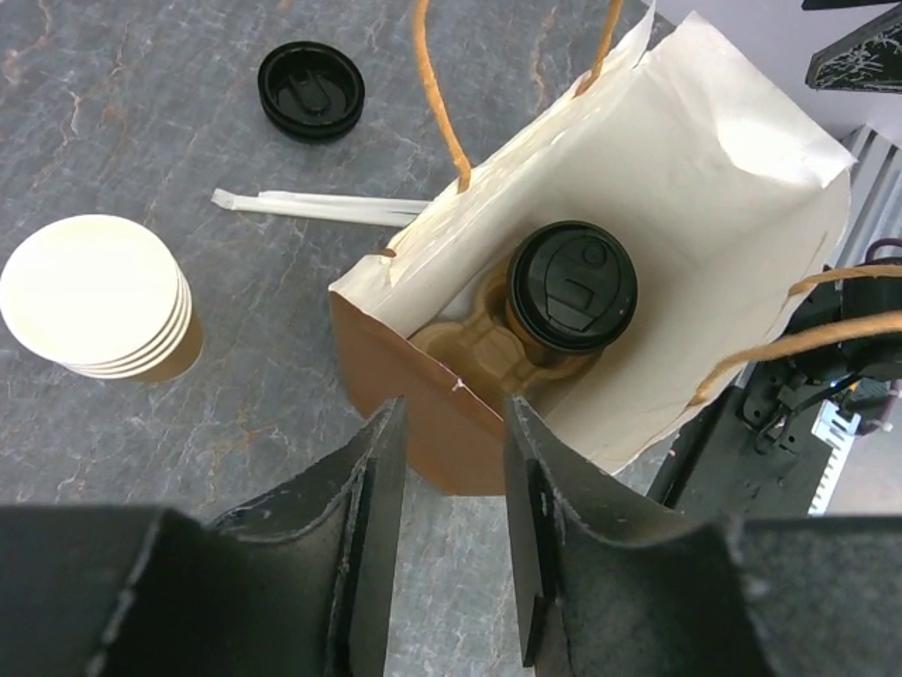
- Give a pixel on the cup carrier, and its distance along the optical axis in centimetres.
- (472,346), 42.2 cm
- Side of the takeout coffee at pixel (571,287) with respect to the end effector: left or right?
- right
